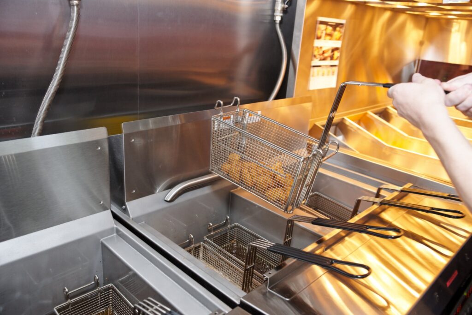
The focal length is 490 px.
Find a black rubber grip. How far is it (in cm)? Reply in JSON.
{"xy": [319, 260], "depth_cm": 97.4}
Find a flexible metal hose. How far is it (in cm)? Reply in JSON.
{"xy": [283, 61], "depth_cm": 172.2}
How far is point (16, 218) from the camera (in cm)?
102.5
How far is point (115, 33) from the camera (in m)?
1.29
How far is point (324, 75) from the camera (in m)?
1.93
